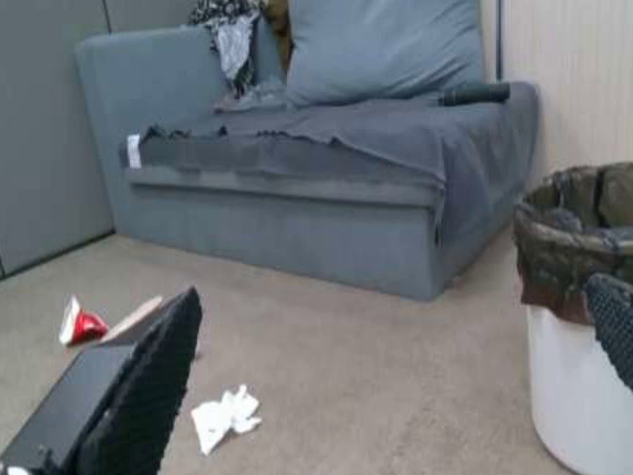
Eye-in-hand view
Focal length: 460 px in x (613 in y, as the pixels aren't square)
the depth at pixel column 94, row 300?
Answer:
It's roughly 1.31 m from the lens.
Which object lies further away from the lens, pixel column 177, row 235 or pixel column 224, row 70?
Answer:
Pixel column 224, row 70 is the farther one.
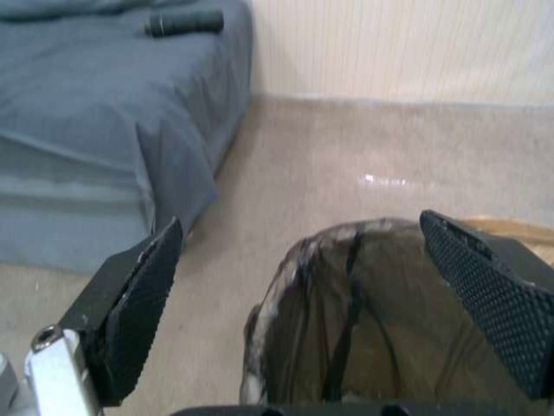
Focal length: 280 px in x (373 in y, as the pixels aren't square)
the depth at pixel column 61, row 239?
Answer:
It's roughly 0.55 m from the lens.
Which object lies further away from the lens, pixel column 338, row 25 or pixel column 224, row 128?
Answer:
Pixel column 338, row 25 is the farther one.
